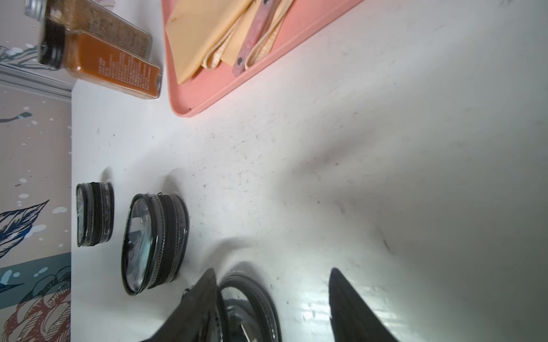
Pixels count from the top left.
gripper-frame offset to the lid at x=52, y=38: Left 8.4 inches, then up 4.3 inches, then forward 6.0 inches
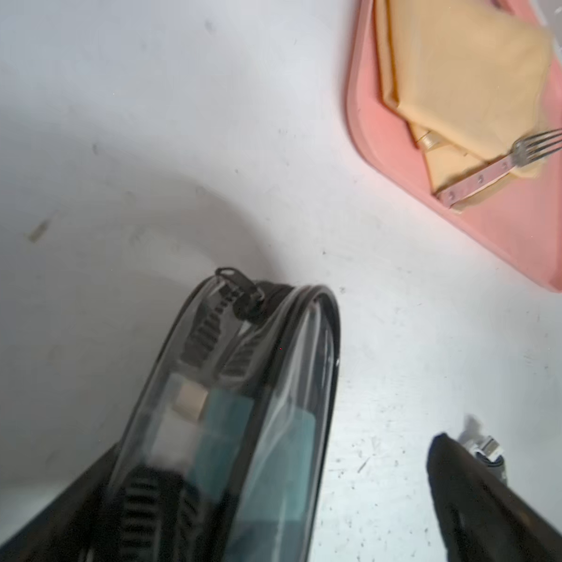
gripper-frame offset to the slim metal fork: Right 10.2 inches, then up 2.0 inches, then forward 11.1 inches
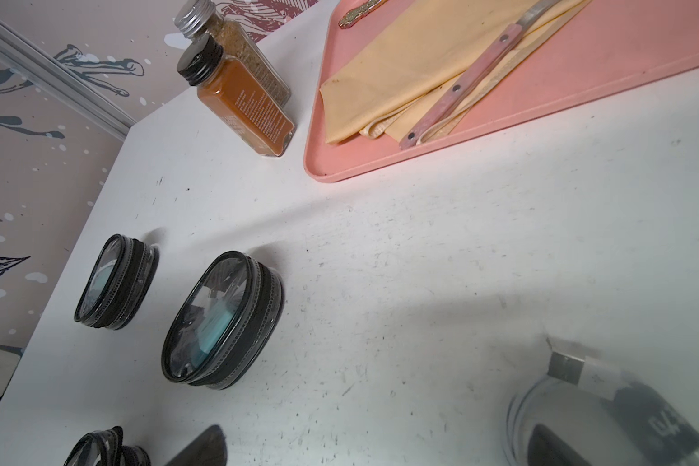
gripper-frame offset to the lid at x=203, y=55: Left 5.9 inches, then up 4.9 inches, then forward 9.5 inches
